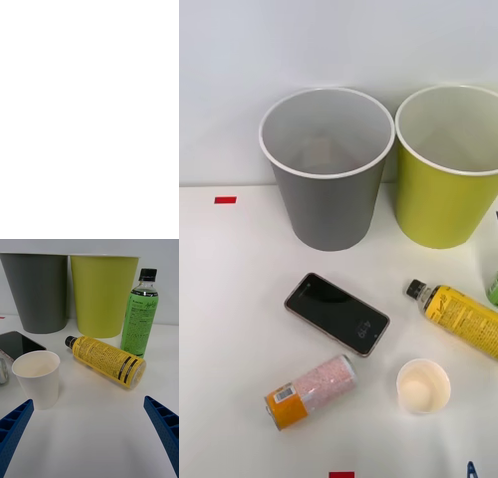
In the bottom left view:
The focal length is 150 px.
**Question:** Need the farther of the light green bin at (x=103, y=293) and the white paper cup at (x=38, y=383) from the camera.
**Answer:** The light green bin, it's more distant.

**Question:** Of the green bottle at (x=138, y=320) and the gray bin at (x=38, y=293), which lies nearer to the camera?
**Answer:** The closer one is the green bottle.

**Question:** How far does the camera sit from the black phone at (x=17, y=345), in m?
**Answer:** Roughly 0.376 meters from the viewpoint.

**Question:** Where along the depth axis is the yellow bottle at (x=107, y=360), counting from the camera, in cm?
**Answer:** The depth is 29.6 centimeters.

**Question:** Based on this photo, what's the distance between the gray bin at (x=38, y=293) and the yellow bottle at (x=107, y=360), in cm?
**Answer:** About 29.3 centimeters apart.

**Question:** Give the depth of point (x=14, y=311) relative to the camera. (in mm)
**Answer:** It's 642 millimeters away.

